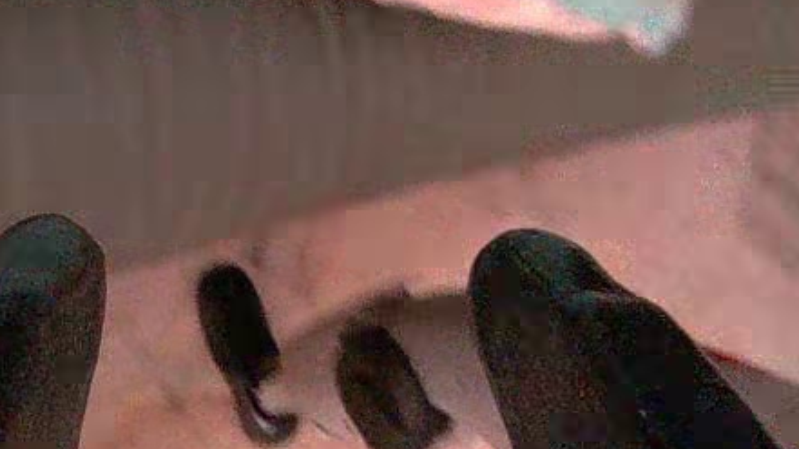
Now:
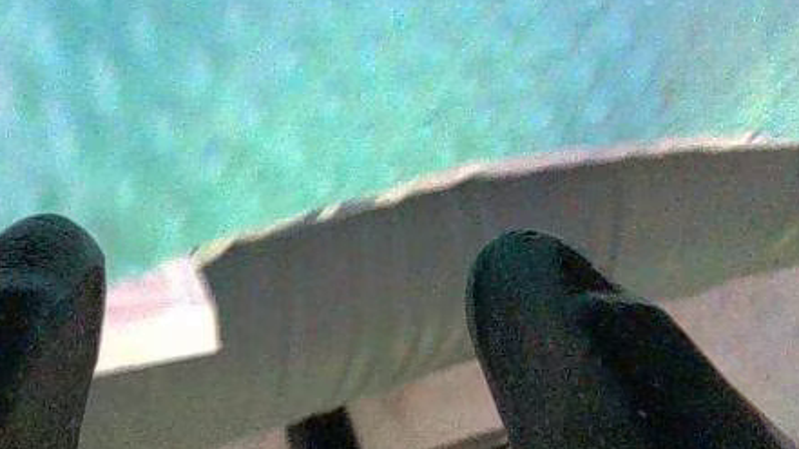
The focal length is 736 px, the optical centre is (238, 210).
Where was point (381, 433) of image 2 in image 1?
[291, 315]
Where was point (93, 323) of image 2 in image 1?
on the gripper
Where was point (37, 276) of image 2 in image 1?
on the gripper
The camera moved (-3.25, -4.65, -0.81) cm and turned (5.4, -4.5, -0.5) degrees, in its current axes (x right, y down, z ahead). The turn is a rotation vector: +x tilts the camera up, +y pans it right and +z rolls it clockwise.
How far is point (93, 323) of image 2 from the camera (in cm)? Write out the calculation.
In image 1: it moves with the camera, so can't triangulate
Depth ~ 9.8 cm
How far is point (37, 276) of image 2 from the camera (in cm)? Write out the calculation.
In image 1: it moves with the camera, so can't triangulate
Depth ~ 8.6 cm
